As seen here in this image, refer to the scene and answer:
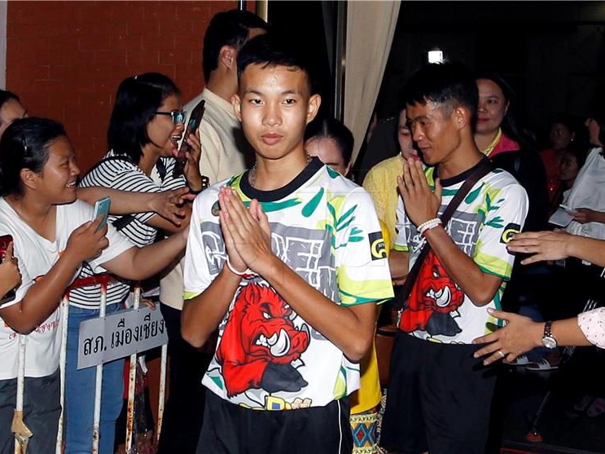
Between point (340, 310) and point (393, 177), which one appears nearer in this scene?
point (340, 310)

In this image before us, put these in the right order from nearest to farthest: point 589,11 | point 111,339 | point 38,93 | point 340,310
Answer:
point 340,310 < point 111,339 < point 38,93 < point 589,11

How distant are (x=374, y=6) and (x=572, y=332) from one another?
14.6 ft

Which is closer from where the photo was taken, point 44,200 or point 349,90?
point 44,200

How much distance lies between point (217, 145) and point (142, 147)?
18.5 inches

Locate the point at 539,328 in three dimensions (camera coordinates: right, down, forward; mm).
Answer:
(758, 326, 2554)

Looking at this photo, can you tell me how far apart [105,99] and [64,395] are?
113 inches

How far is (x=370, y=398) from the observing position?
10.3 ft

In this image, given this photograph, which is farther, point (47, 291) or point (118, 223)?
point (118, 223)

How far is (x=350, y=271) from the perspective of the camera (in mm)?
2099

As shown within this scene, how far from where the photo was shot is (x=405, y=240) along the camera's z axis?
3387 millimetres

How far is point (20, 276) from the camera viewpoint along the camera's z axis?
271cm

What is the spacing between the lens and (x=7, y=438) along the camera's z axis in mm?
3045

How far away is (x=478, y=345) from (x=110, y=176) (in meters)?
1.81

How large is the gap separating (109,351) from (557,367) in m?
4.10

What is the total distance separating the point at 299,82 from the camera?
86.1 inches

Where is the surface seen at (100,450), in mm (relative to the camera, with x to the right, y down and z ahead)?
(-972, 1074, 3826)

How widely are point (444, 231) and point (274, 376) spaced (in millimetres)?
1092

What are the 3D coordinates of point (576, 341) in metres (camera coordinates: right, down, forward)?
(0.86, 0.36, 2.50)

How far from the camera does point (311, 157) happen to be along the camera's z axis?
7.49 feet

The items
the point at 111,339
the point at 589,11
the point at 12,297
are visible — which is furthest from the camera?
the point at 589,11

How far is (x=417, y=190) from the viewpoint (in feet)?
9.71

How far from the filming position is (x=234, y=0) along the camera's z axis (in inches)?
217
